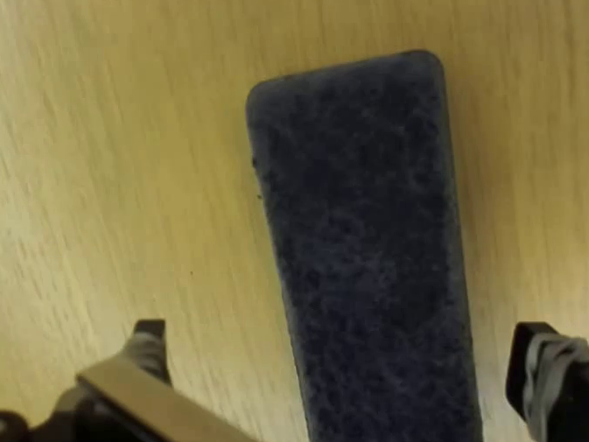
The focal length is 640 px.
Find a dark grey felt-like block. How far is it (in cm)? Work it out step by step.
Pixel: (355, 223)
Edge pixels: (281, 283), (463, 263)
Size in the image = √((463 - 281)² + (283 - 263)²) = 183 px
True size ≈ 4.8 cm
Depth = focal length · true size / size in the image = 640 · 4.8 / 183 = 16.8 cm
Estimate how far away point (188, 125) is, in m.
0.203
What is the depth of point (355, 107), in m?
0.161
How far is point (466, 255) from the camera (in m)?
0.195
